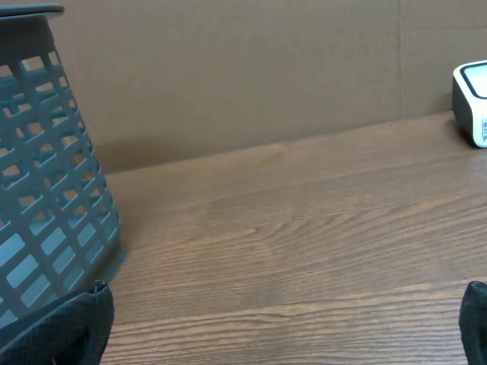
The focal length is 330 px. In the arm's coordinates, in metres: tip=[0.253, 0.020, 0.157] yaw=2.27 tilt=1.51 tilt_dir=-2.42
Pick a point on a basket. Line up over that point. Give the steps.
Basket: at (25, 173)
Spot straight below the gripper: below the image
Gap right in the image ≈ -0.222 m
Gap up in the image ≈ 0.173 m
Image right, in the arm's axes = (cos(yaw), sin(yaw)) = (cos(2.27), sin(2.27)) = (-0.644, 0.765)
Image up, in the arm's axes = (-sin(yaw), cos(yaw)) = (-0.765, -0.644)
Move = gap right × image right + gap up × image up = -0.222 × (-0.644, 0.765) + 0.173 × (-0.765, -0.644) = (0.011, -0.281) m
Target = tip + move = (0.253, 0.020) + (0.011, -0.281) = (0.264, -0.261) m
Distance to move = √(0.011² + (-0.281)²) = 0.281 m
Lined up already (within 0.02 m)? 0.281 ≥ 0.02, so no
